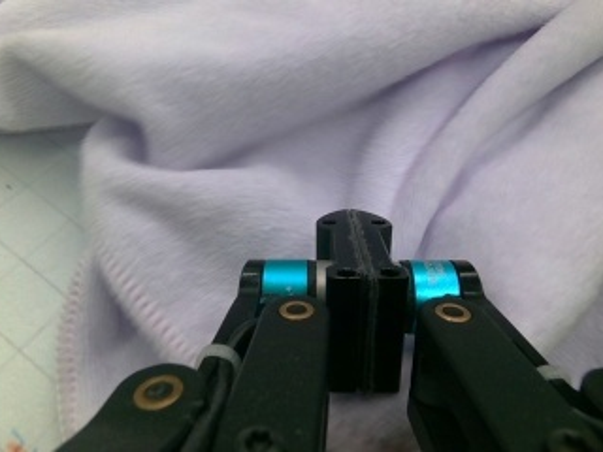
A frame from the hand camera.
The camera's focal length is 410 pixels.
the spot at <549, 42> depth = 138 mm.
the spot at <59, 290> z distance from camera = 135 mm.
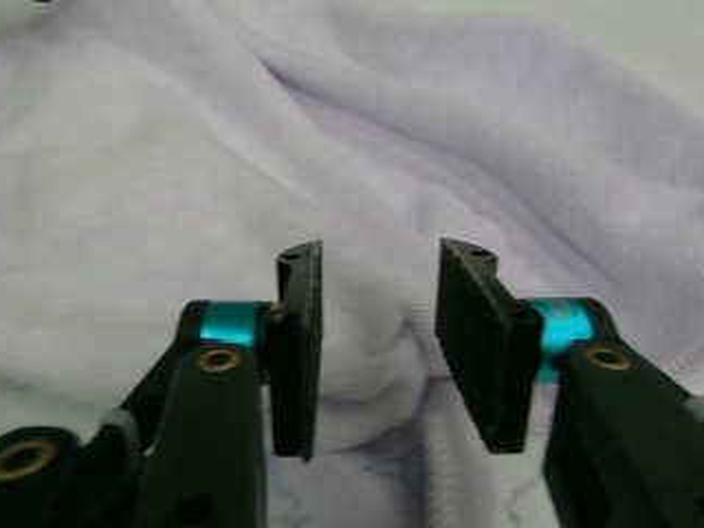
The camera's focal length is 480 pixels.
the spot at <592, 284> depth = 181 mm.
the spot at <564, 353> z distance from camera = 73 mm.
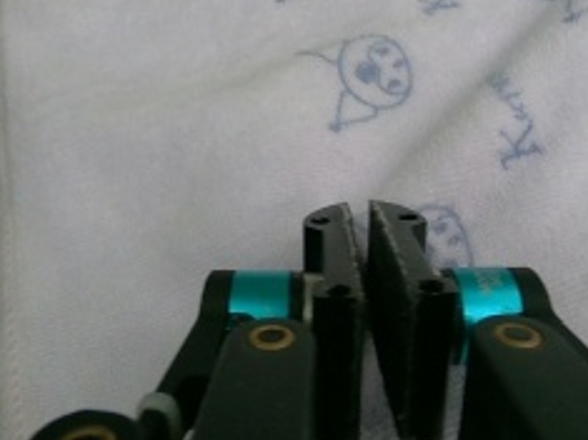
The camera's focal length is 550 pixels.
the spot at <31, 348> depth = 120 mm.
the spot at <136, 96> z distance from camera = 167 mm.
